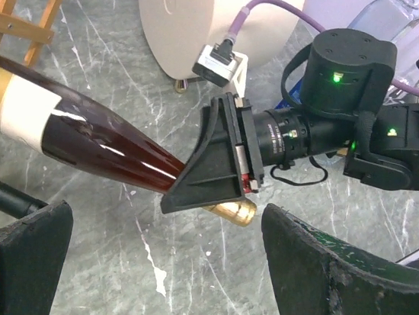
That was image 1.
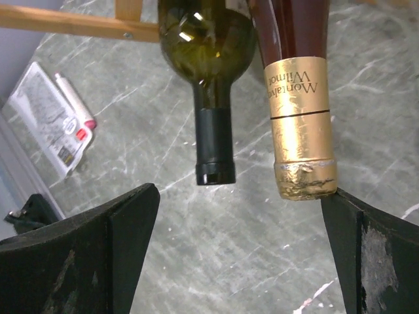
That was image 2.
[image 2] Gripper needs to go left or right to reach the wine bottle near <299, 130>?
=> Going by the photo, right.
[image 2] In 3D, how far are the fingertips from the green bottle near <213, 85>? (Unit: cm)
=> The green bottle near <213, 85> is 9.1 centimeters away.
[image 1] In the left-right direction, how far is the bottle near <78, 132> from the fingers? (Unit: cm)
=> 9.2 centimeters left, roughly.
